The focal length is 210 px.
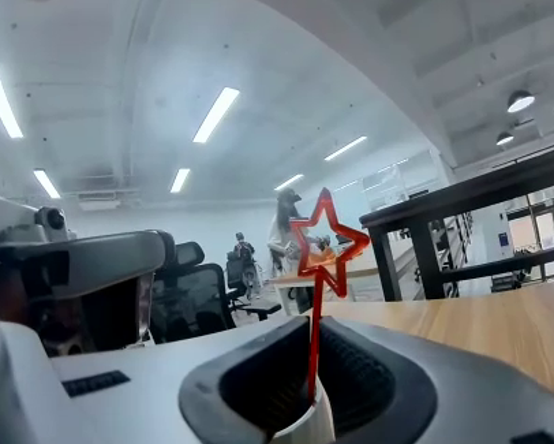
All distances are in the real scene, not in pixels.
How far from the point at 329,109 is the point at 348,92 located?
654 millimetres

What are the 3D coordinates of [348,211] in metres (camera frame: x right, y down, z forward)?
(2.133, -0.327, 5.908)

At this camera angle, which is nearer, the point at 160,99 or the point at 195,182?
the point at 160,99

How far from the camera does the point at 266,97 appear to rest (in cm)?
368.8

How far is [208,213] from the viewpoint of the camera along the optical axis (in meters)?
6.276

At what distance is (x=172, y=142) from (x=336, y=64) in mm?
3713

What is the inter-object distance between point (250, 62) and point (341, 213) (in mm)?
4642

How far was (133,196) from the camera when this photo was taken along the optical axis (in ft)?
16.888

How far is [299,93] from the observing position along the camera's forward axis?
3.693 metres

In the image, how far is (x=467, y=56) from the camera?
91.19 inches

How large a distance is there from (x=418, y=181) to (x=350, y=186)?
210.6 cm

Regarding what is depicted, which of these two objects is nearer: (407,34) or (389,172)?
(407,34)

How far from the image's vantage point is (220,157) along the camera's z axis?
17.836 ft

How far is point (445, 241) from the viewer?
1.412m

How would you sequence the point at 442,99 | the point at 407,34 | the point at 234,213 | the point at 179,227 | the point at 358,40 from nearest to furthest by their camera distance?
the point at 358,40 < the point at 407,34 < the point at 442,99 < the point at 179,227 < the point at 234,213

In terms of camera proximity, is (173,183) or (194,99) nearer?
(194,99)

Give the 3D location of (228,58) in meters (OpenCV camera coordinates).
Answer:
(-0.824, -2.433, 2.651)

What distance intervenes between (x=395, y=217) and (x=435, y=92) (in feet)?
17.759

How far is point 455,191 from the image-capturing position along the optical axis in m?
0.419

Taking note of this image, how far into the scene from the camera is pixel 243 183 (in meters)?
6.795

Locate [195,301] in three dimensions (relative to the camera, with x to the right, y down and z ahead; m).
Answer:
(-0.508, 0.481, 1.228)

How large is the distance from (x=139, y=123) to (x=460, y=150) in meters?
8.741

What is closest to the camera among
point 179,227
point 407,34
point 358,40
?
point 358,40
